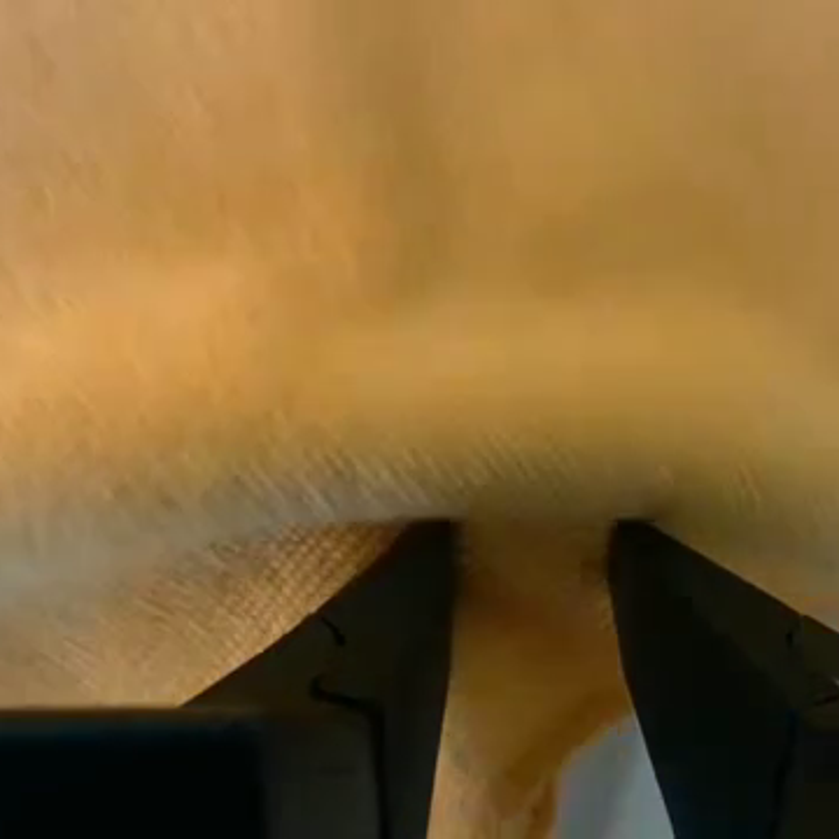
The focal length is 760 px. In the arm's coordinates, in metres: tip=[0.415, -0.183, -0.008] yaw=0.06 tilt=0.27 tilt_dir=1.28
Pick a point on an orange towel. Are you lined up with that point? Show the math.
Orange towel: pixel (525, 525)
Spot straight below the gripper: (544, 557)
Offset right in the image ≈ -0.004 m
Offset up in the image ≈ 0.006 m
Image right, in the arm's axes = (cos(yaw), sin(yaw)) = (cos(0.06), sin(0.06)) = (0.998, 0.060)
Image up, in the arm's axes = (-sin(yaw), cos(yaw)) = (-0.060, 0.998)
Move = offset right * image right + offset up * image up = -0.004 * (0.998, 0.060) + 0.006 * (-0.060, 0.998) = (-0.004, 0.006) m
New position = tip + move = (0.415, -0.183) + (-0.004, 0.006) = (0.411, -0.177) m
Distance to move = sqrt((-0.004)^2 + 0.006^2) = 0.007 m
Lined up (within 0.02 m)? 0.007 < 0.02, so yes
